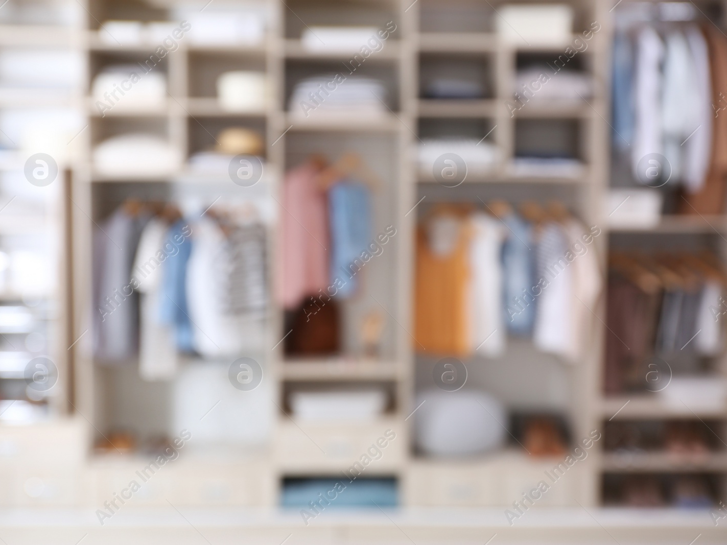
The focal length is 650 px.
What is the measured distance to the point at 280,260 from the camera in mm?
2916

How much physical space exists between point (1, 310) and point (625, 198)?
2.88m

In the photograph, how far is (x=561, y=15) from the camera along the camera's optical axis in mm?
2932

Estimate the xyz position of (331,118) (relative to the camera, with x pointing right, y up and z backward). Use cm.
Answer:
(-14, 68, -290)

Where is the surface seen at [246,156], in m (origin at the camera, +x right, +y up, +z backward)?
(-0.53, 0.53, -2.95)

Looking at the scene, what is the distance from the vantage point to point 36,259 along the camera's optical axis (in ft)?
9.48

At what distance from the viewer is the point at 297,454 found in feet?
9.61

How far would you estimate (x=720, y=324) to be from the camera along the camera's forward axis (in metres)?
3.04

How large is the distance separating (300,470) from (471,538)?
0.80 meters

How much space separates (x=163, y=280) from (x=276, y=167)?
0.71 metres

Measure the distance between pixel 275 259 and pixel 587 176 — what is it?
145cm

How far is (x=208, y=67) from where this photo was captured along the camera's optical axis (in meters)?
3.23

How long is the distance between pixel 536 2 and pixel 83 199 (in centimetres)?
234

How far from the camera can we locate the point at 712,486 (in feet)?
10.5

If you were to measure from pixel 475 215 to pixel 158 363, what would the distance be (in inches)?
63.3

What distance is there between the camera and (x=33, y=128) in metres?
3.14

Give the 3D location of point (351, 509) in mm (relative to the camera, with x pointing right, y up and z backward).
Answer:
(-53, -1059, -2925)

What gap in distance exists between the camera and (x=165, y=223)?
9.88 ft
